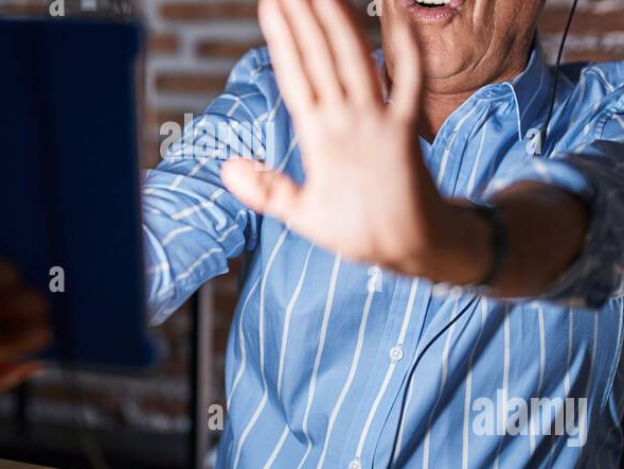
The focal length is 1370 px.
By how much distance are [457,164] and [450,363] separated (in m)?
0.24

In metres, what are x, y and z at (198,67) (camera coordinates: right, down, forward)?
(-0.25, -0.37, 3.00)

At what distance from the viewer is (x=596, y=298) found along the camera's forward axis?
1073 millimetres

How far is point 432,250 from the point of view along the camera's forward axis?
901mm

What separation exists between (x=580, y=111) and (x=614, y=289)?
48 centimetres

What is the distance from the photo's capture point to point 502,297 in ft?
3.34

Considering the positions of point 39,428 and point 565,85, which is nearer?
point 565,85

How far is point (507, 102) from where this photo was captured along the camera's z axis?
1527mm

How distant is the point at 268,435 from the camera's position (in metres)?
1.48

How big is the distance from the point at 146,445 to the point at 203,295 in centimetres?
67

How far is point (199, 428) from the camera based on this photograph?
8.42 ft

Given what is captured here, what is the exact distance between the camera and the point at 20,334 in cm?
89

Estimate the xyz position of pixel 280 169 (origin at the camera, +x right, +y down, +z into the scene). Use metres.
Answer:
(-0.04, -0.07, 1.57)

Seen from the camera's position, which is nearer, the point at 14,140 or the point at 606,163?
the point at 14,140

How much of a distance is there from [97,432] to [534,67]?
186 cm

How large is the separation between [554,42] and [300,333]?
1.28m

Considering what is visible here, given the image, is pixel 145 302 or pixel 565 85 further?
pixel 565 85

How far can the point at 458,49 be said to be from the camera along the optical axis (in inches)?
60.1

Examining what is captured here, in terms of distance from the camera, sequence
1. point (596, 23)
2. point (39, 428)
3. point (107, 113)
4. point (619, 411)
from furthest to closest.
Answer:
point (39, 428) → point (596, 23) → point (619, 411) → point (107, 113)

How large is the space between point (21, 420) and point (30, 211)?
2486 millimetres

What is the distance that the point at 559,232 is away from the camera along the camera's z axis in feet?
3.44

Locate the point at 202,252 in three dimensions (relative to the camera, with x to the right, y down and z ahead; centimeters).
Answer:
(-12, 2, 150)

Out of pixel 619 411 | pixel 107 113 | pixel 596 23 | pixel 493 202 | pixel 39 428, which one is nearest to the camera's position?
pixel 107 113
